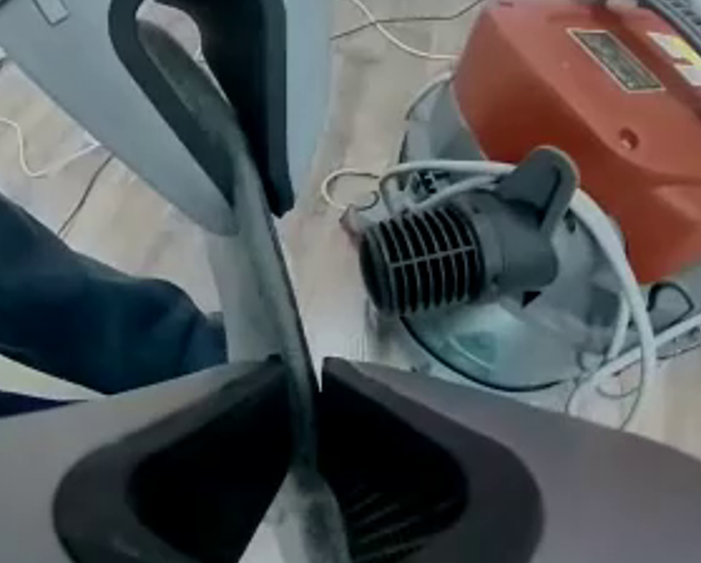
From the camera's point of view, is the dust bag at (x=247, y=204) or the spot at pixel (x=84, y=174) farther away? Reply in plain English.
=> Of the spot at pixel (x=84, y=174) and the dust bag at (x=247, y=204), the one with the larger depth is the spot at pixel (x=84, y=174).
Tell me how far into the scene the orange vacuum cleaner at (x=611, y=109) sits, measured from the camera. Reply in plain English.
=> The orange vacuum cleaner at (x=611, y=109) sits 162mm from the camera.
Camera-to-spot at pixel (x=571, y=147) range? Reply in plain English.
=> The spot at pixel (x=571, y=147) lies at roughly 168mm from the camera.
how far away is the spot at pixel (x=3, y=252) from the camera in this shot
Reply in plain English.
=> The spot at pixel (x=3, y=252) lies at roughly 243mm from the camera.
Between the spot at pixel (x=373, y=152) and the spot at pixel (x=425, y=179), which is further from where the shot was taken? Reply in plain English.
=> Checking the spot at pixel (x=425, y=179) against the spot at pixel (x=373, y=152), the farther from the camera turns out to be the spot at pixel (x=373, y=152).
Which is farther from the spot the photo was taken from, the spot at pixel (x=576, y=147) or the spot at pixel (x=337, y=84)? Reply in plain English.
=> Of the spot at pixel (x=576, y=147) and the spot at pixel (x=337, y=84), the camera is farther from the spot at pixel (x=337, y=84).
